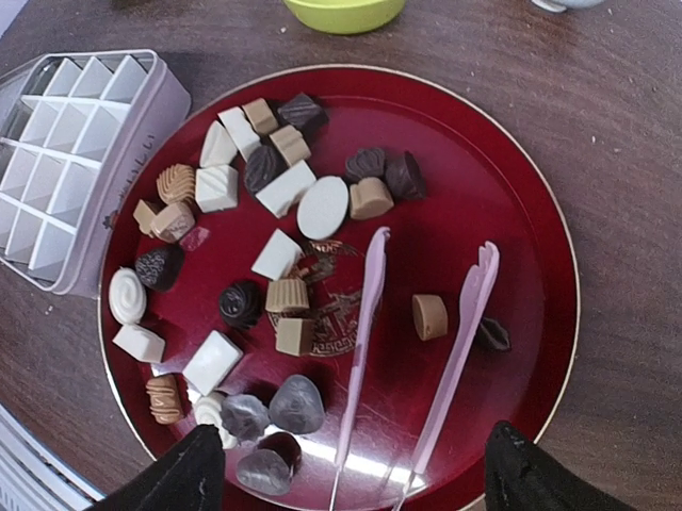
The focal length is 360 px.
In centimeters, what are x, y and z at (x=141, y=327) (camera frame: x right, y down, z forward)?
(-13.4, 4.9, 20.7)

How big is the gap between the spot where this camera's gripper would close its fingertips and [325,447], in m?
0.122

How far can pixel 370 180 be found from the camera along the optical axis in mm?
200

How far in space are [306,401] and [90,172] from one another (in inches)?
8.70

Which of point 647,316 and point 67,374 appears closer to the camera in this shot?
point 647,316

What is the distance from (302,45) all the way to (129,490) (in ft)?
0.977

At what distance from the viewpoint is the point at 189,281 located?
222 millimetres

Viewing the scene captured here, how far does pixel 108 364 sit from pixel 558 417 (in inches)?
11.56

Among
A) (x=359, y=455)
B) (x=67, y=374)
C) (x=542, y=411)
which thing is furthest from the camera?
(x=67, y=374)

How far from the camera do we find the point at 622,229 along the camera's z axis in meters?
0.208

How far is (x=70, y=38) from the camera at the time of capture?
11.93 inches

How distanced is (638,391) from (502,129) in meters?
0.207

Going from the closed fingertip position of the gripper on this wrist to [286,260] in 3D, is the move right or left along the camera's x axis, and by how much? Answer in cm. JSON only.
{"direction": "left", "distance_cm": 3.5}

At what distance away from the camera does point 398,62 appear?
0.247 m

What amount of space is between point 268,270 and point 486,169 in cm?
15.1

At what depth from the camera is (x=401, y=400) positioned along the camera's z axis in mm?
198

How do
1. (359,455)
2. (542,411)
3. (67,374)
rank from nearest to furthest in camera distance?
(542,411)
(359,455)
(67,374)

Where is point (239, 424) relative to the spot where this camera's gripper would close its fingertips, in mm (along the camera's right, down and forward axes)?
(-62, 41, 89)

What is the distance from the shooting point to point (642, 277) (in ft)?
0.656

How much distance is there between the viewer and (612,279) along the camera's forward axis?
0.202 meters

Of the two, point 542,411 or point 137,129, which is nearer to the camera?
point 542,411

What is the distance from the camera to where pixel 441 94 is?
0.212m

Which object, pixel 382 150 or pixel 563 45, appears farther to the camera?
pixel 563 45

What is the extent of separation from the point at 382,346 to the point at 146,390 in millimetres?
159

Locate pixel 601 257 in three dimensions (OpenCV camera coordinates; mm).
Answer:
(175, 3, 206)

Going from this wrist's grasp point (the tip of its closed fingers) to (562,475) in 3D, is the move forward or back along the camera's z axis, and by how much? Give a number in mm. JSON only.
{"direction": "back", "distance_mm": 34}

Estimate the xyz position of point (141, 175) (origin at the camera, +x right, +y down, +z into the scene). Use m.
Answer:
(-0.141, -0.053, 0.217)
